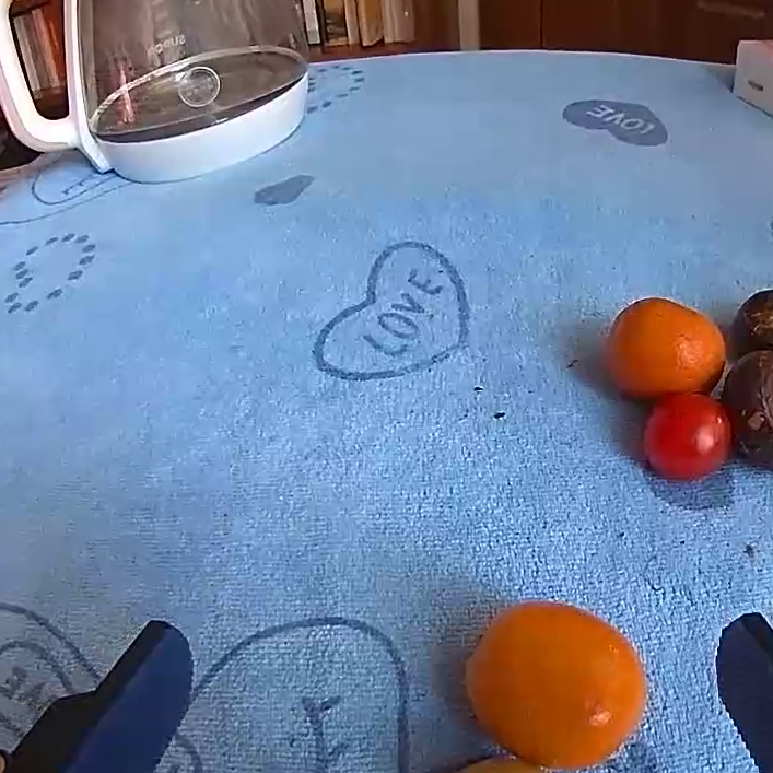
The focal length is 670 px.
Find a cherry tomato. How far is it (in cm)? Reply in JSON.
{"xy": [688, 435], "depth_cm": 19.3}
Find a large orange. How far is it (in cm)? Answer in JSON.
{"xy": [554, 681], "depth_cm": 13.4}
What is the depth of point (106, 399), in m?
0.234
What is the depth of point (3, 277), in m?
0.290
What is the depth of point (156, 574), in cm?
18.5
